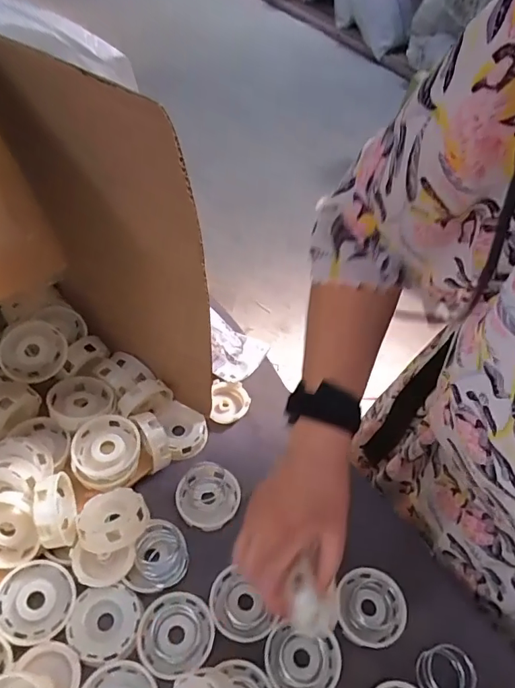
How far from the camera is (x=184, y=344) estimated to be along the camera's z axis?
1.493 feet

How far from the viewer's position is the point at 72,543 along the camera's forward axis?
1.342 ft

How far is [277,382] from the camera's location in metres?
0.57

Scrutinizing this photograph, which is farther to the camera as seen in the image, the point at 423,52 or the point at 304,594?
the point at 423,52

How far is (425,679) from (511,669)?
160mm

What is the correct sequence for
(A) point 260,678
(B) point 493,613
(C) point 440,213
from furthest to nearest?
(B) point 493,613
(A) point 260,678
(C) point 440,213

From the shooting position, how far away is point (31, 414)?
0.47 metres

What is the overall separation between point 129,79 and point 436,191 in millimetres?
485

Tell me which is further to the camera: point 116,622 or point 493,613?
point 493,613

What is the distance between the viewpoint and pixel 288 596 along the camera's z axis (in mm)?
333

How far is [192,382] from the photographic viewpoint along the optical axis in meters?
0.49

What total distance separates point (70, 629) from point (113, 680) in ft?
0.17

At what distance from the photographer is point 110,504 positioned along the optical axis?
0.43m

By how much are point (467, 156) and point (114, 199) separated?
0.24 m

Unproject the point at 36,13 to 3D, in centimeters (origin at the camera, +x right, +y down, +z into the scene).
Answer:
(-24.6, -36.7, 54.9)

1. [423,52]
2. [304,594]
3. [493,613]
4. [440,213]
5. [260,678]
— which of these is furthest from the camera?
[423,52]

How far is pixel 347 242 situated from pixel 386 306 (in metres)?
0.06

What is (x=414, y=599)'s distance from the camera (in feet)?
1.62

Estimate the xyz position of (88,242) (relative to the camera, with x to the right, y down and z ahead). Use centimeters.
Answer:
(-14.7, -8.8, 42.3)

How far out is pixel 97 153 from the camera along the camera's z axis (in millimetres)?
329

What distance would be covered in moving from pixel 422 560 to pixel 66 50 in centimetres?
69.8

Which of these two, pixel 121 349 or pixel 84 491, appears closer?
pixel 84 491

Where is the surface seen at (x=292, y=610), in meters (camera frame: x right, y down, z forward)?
(0.024, 0.186, 0.332)
